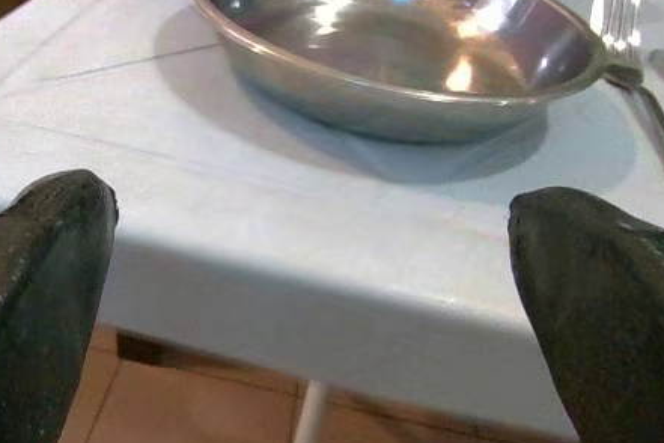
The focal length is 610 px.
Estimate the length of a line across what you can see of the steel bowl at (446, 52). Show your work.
Actual size ≈ 14.4 cm
Edges: (193, 2), (592, 82)
Apparent size = sqrt((592 - 193)^2 + (82 - 2)^2) = 407 px
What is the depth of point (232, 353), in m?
0.18
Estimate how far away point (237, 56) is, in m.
0.23
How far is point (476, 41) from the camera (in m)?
0.28
